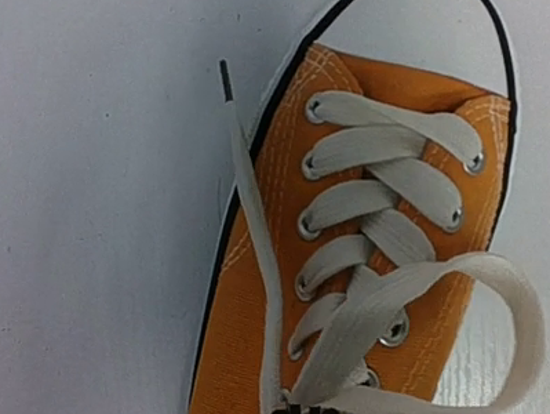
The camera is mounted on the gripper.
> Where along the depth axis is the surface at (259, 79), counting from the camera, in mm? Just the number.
182
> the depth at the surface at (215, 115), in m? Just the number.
0.184
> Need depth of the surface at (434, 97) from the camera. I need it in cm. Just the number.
12.2
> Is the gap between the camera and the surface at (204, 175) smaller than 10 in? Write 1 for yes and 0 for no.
1
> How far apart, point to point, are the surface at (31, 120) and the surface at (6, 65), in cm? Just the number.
4.0
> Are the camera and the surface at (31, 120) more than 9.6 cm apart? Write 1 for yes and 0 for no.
1
